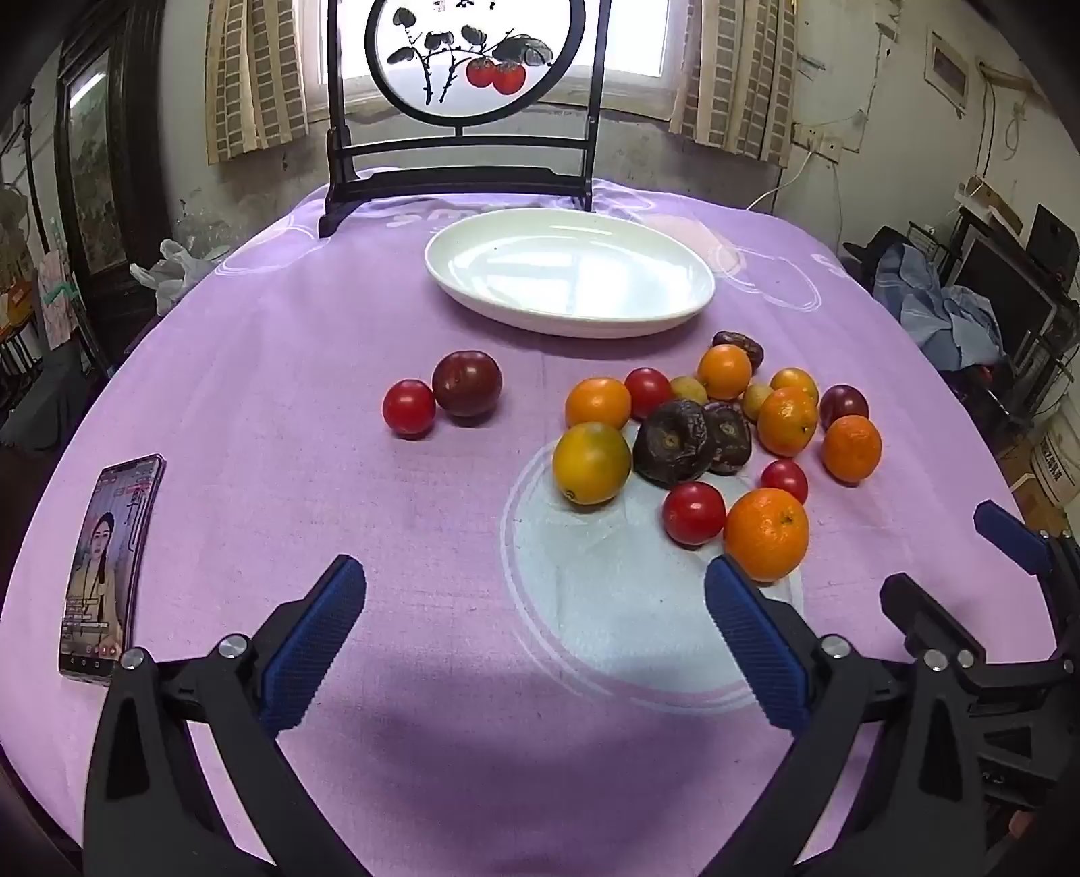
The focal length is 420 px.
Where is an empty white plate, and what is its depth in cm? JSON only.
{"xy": [571, 270], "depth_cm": 36.8}
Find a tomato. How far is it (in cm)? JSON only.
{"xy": [409, 407], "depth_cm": 21.9}
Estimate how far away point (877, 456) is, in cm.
20.4
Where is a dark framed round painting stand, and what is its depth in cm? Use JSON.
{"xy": [466, 102], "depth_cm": 38.8}
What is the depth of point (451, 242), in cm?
36.2
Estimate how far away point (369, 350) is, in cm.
28.0
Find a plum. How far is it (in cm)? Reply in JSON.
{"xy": [468, 383], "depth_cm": 21.9}
